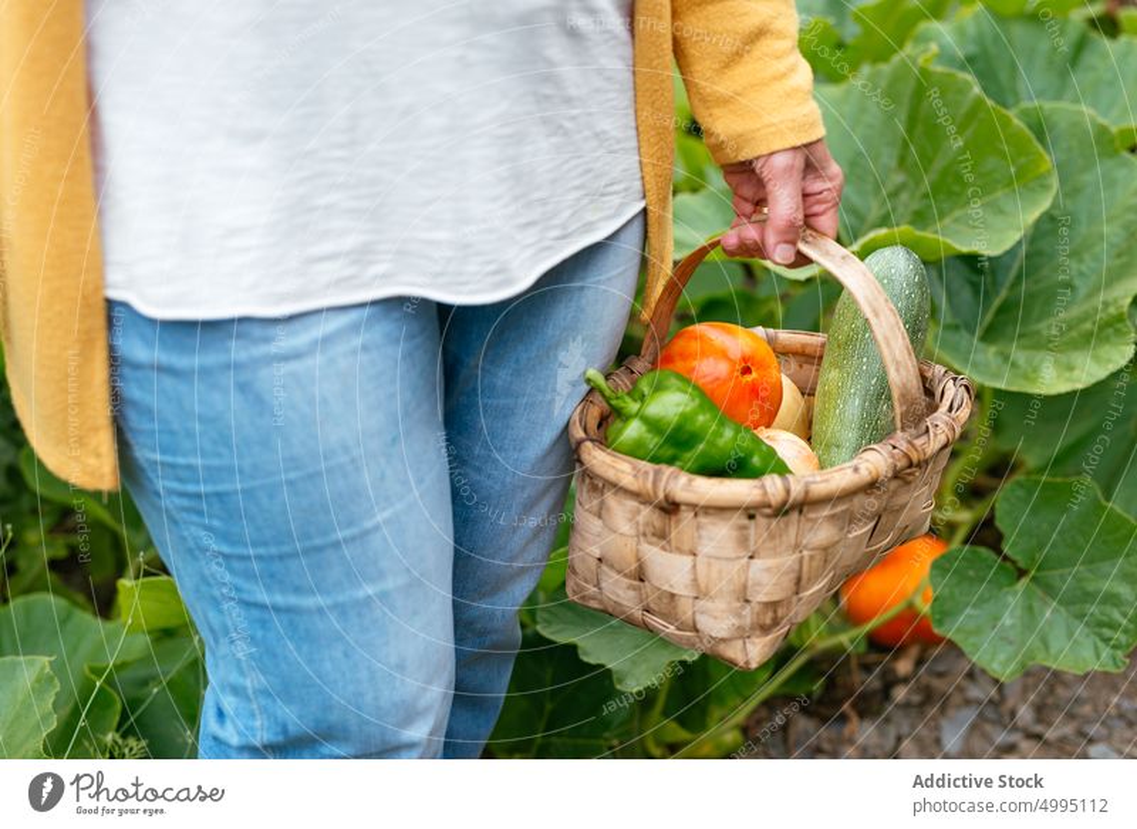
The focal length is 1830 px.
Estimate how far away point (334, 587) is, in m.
1.122
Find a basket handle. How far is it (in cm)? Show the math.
Pixel: (859, 293)
Endpoints: (674, 273), (910, 344)
Apparent span = sqrt((910 - 674)^2 + (344 - 273)^2) = 246 px
True span: about 16.2 cm
Distance from the camera = focal length * true span / apparent span = 1830 * 16.2 / 246 = 120.5 cm
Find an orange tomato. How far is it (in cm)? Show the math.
Pixel: (729, 370)
Endpoints: (678, 333), (779, 405)
Apparent span = sqrt((779 - 678)^2 + (405 - 333)^2) = 124 px
True span: about 8.6 cm
Distance from the camera = focal length * true span / apparent span = 1830 * 8.6 / 124 = 126.9 cm
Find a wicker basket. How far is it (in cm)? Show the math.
Pixel: (771, 519)
Endpoints: (587, 605), (945, 370)
Apparent span = sqrt((945 - 587)^2 + (605 - 370)^2) = 428 px
True span: about 27.7 cm
Distance from the camera = focal length * true span / apparent span = 1830 * 27.7 / 428 = 118.4 cm
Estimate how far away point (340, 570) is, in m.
1.120
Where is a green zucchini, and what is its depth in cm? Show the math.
Pixel: (861, 364)
Endpoints: (825, 467), (907, 250)
Apparent span = sqrt((907 - 825)^2 + (467 - 250)^2) = 232 px
True span: about 16.8 cm
Distance from the camera = focal length * true span / apparent span = 1830 * 16.8 / 232 = 132.5 cm
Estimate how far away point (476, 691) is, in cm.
139.5
